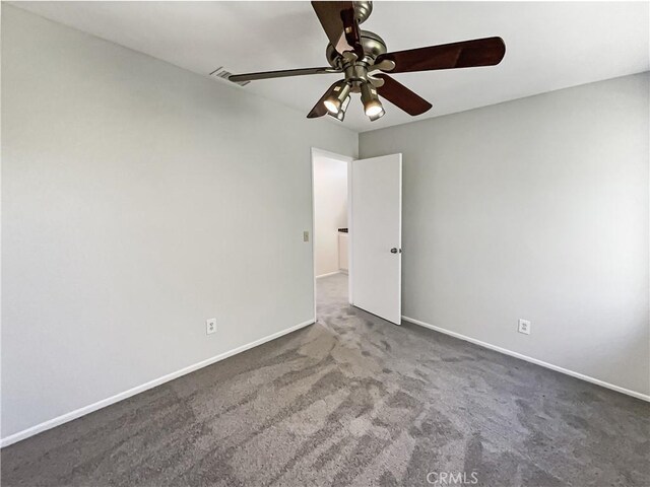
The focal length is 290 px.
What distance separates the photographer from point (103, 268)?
6.22 ft

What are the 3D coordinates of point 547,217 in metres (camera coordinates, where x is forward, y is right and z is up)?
(2.45, 1.87, 0.22)

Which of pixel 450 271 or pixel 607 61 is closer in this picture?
pixel 607 61

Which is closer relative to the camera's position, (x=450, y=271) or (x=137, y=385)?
(x=137, y=385)

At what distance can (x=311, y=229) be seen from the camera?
3.26 metres

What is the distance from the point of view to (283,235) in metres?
2.99

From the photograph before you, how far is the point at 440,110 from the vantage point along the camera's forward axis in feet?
9.44

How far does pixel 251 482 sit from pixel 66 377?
1337 mm

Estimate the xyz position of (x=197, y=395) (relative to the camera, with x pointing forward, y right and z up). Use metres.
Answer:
(2.10, -0.92, -1.09)

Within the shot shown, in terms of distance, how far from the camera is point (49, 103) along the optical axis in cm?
167

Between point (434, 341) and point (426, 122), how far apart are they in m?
2.33

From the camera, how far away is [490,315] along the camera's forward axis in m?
2.84

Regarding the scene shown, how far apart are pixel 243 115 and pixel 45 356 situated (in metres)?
2.21

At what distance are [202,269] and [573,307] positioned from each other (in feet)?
10.00

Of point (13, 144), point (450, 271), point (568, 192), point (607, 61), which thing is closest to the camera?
point (13, 144)

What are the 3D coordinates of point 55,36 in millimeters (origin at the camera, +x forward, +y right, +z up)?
(1660, -1539, 1185)

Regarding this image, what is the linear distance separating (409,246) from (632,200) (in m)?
1.85

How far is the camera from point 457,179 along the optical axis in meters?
2.98

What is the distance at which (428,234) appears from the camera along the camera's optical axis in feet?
10.7

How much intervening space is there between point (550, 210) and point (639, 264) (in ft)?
2.16

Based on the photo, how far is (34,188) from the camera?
1641mm

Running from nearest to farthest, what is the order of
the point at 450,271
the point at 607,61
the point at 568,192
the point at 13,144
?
the point at 13,144, the point at 607,61, the point at 568,192, the point at 450,271
